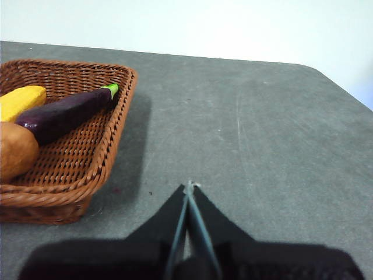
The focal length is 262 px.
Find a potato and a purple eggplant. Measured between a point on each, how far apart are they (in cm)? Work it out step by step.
Potato: at (16, 151), depth ≈ 23.5 cm
Purple eggplant: at (63, 114), depth ≈ 31.2 cm
Difference in the image plane ≈ 4.1 cm
Depth difference = 31.2 - 23.5 = 7.7 cm
Straight-line distance = √(difference in the image plane² + depth difference²) = √(4.1² + 7.7²) = 8.7 cm
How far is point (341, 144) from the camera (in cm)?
40.9
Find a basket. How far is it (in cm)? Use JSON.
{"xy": [110, 135], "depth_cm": 27.3}
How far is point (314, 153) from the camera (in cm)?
38.1
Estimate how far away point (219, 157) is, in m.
0.349
